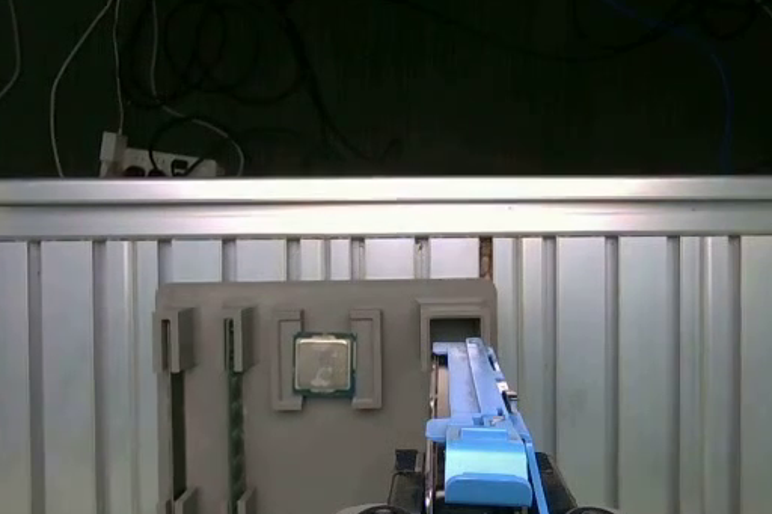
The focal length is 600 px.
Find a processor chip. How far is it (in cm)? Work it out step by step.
Position in the image: (324, 364)
Edges: (324, 333), (324, 397)
Size in the image = 397 − 333 = 64 px
Real size ≈ 3.7 cm
Distance from the camera = focal length × real size ÷ size in the image = 600 × 3.7 ÷ 64 = 34.7 cm
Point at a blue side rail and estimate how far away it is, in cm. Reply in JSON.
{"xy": [489, 469], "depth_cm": 12.3}
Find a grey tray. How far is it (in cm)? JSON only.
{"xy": [394, 311], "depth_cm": 36.2}
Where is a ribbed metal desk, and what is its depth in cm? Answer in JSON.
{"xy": [716, 371], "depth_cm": 37.9}
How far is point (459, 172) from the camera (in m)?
1.207
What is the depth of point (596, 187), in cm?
37.4
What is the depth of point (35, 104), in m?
1.196
